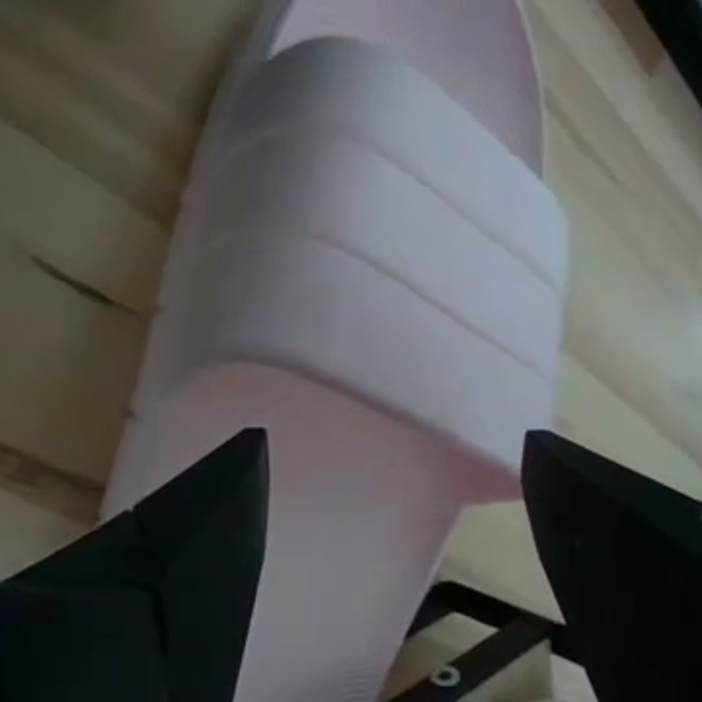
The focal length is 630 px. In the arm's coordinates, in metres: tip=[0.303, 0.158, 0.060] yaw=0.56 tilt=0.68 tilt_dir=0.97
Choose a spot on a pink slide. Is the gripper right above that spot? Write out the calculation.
Pink slide: at (355, 334)
Spot straight below the gripper: (281, 430)
Offset right in the image ~ 0.000 m
Offset up in the image ~ 0.022 m
Image right, in the arm's axes = (cos(yaw), sin(yaw)) = (cos(0.56), sin(0.56)) = (0.847, 0.531)
Image up, in the arm's axes = (-sin(yaw), cos(yaw)) = (-0.531, 0.847)
Move = offset right * image right + offset up * image up = 0.000 * (0.847, 0.531) + 0.022 * (-0.531, 0.847) = (-0.012, 0.019) m
Target = tip + move = (0.303, 0.158) + (-0.012, 0.019) = (0.291, 0.177) m
Length of the move = sqrt((-0.012)**2 + 0.019**2) = 0.022 m
Lined up (within 0.02 m)? 0.022 >= 0.02, so no
